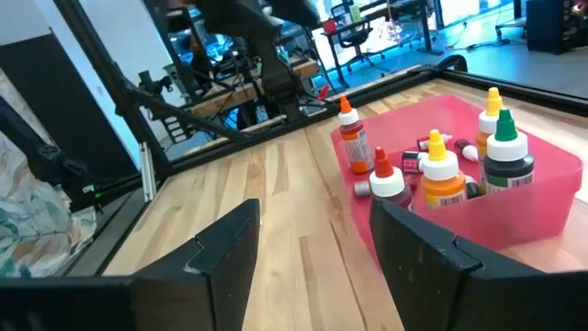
forward reach from the jaw tips to the red-filled bottle seen at x=352, y=129 (cm) ... 31.9
the green cap left-right relation to gripper ... right
